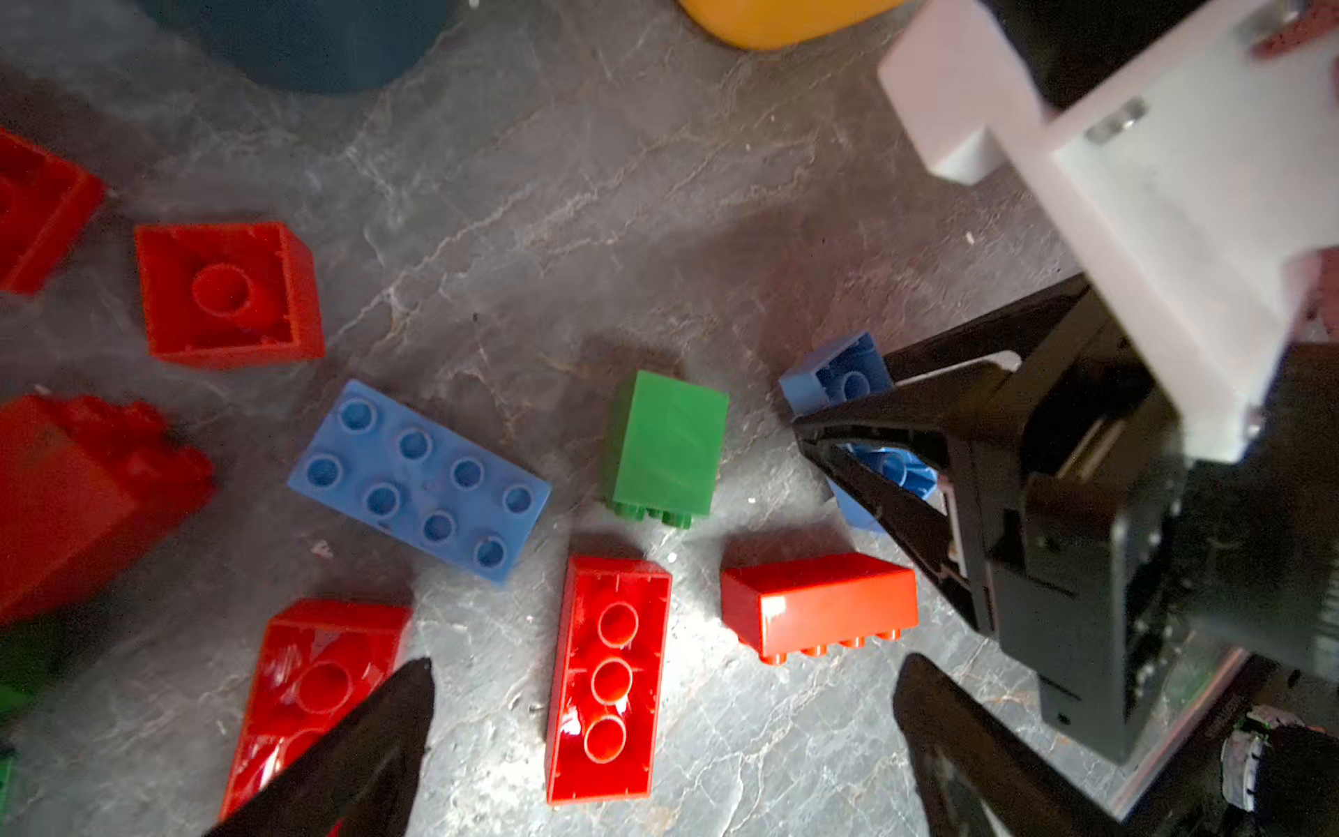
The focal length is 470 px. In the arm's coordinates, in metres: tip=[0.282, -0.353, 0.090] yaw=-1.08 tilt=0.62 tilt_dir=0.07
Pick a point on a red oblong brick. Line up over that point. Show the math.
Red oblong brick: pixel (609, 681)
Where the gripper would land: (607, 606)
Error right in the image ≈ 0.002 m
Error up in the image ≈ -0.022 m
Image right, in the arm's axes = (cos(yaw), sin(yaw)) = (cos(-1.08), sin(-1.08)) = (0.471, -0.882)
Image up, in the arm's axes = (-sin(yaw), cos(yaw)) = (0.882, 0.471)
Move = error right × image right + error up × image up = 0.002 × (0.471, -0.882) + (-0.022) × (0.882, 0.471) = (-0.018, -0.012) m
Target = tip + move = (0.282, -0.353) + (-0.018, -0.012) = (0.264, -0.365) m
Length of the move = √((-0.018)² + (-0.012)²) = 0.022 m
Lined up already (within 0.02 m)? 0.022 ≥ 0.02, so no
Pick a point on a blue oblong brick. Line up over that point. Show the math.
Blue oblong brick: pixel (420, 478)
Where the gripper would land: (607, 606)
Error right in the image ≈ -0.054 m
Error up in the image ≈ 0.038 m
Image right, in the arm's axes = (cos(yaw), sin(yaw)) = (cos(-1.08), sin(-1.08)) = (0.471, -0.882)
Image up, in the arm's axes = (-sin(yaw), cos(yaw)) = (0.882, 0.471)
Move = error right × image right + error up × image up = -0.054 × (0.471, -0.882) + 0.038 × (0.882, 0.471) = (0.008, 0.066) m
Target = tip + move = (0.282, -0.353) + (0.008, 0.066) = (0.290, -0.287) m
Length of the move = √(0.008² + 0.066²) = 0.066 m
Lined up already (within 0.02 m)? 0.066 ≥ 0.02, so no
